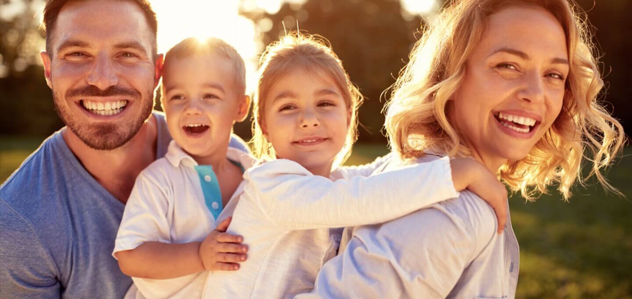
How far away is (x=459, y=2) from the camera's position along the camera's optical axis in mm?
2613

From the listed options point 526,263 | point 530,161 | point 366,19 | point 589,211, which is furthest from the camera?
point 366,19

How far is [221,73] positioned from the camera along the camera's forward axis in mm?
3064

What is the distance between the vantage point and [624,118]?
2273 cm

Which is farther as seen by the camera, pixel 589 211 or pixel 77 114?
pixel 589 211

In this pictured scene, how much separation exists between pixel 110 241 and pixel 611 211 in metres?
8.11

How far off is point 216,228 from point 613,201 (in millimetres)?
9072

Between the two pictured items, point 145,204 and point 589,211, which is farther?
point 589,211

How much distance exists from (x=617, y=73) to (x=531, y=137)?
24.7 m

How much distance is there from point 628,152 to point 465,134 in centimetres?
1837

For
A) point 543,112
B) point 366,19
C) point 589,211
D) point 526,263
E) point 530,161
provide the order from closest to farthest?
point 543,112, point 530,161, point 526,263, point 589,211, point 366,19

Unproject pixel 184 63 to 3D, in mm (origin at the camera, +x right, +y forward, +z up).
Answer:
(-713, 3023, 466)

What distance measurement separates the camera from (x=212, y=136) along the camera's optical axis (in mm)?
3082

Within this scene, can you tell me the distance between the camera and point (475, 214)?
1958 mm

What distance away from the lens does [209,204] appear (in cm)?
294

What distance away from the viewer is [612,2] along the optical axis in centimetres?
2373

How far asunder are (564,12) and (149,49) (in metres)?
2.31

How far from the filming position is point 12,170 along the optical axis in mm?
11414

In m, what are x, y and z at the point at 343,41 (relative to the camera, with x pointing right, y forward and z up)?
(1.32, 26.80, 5.23)

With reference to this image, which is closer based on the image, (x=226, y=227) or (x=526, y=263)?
(x=226, y=227)

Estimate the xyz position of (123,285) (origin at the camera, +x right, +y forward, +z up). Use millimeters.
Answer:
(-1119, 3229, -791)

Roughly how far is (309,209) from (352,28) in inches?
1023

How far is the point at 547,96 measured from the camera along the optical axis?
2385 mm
